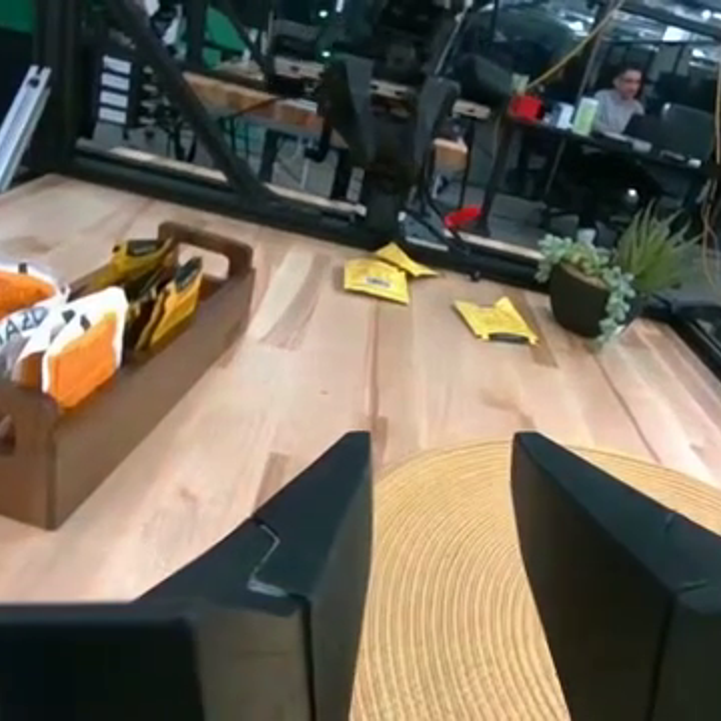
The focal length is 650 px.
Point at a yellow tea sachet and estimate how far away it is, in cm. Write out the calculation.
Pixel: (377, 279)
Edges: (345, 271), (408, 286)
Span in the image = √((408 - 345)² + (286 - 271)²) = 65 px
Physical span ≈ 6.3 cm
Depth = focal length × physical span / span in the image = 650 × 6.3 / 65 = 63.0 cm
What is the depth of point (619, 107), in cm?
385.6
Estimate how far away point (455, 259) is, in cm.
74.3
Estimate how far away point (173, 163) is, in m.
0.788
